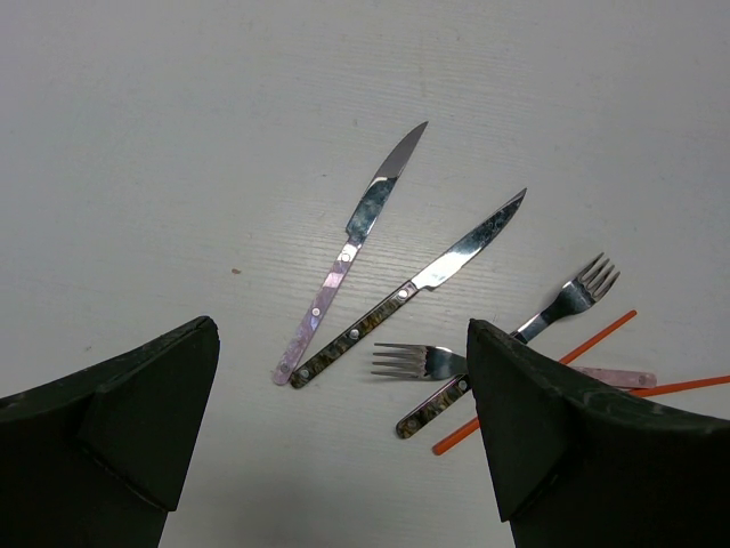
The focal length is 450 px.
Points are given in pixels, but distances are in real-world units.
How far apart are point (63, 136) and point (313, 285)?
0.233 metres

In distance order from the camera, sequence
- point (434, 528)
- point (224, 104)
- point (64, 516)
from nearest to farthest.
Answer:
point (64, 516)
point (434, 528)
point (224, 104)

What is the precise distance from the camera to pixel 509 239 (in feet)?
1.142

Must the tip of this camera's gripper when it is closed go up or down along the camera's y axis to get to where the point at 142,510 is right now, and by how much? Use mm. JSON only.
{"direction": "down", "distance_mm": 35}

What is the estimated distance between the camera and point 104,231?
339 millimetres

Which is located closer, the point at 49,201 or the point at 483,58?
the point at 49,201

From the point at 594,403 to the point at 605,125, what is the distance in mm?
367

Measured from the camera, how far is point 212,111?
35.9 centimetres

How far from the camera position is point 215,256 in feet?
1.109

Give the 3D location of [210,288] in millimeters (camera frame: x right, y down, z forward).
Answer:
(-109, 7, 334)

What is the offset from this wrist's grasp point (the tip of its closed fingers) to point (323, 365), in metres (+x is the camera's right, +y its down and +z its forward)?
(-0.018, 0.046, 0.172)

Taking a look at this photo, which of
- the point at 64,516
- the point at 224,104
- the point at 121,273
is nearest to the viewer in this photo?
the point at 64,516

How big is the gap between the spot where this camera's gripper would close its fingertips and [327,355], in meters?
0.178

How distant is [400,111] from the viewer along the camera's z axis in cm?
36.4

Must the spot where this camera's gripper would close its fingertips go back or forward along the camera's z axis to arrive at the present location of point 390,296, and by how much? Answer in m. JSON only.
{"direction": "forward", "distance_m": 0.184}

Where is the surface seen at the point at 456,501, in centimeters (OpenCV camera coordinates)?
(7.1, 15.7, 31.3)

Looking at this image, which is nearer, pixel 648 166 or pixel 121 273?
pixel 121 273

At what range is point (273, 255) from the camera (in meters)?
0.340

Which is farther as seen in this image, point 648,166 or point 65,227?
point 648,166

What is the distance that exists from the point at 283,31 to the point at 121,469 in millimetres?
377

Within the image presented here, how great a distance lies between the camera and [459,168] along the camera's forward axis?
14.06 inches

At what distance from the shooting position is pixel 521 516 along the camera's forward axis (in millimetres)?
99

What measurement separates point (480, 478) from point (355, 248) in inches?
7.46

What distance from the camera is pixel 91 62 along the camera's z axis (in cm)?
36.4

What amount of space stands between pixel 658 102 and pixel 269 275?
355 millimetres

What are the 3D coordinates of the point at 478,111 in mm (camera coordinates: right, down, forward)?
(101, -137, 367)

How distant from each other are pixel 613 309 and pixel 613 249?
0.048 m
